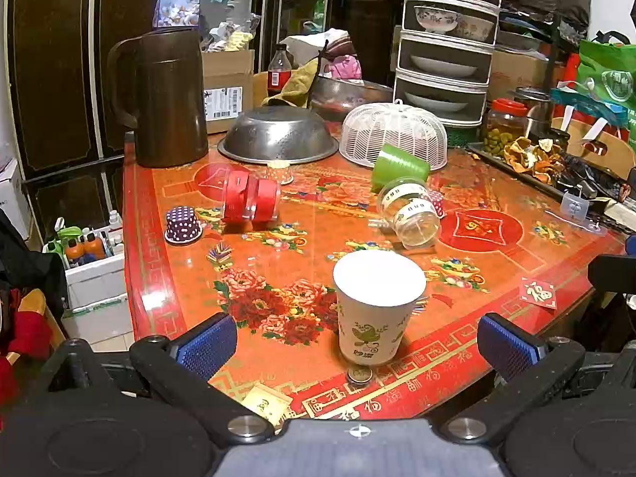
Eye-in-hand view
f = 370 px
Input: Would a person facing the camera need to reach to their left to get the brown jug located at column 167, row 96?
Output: no
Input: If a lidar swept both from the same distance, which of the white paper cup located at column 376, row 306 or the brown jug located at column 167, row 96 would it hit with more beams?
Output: the brown jug
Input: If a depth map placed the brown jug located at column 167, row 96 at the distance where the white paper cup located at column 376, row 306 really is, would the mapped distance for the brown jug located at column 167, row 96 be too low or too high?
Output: too low
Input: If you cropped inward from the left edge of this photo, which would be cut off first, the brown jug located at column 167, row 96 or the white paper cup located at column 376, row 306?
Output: the brown jug
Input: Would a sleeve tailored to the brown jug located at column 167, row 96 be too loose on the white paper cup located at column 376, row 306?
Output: yes
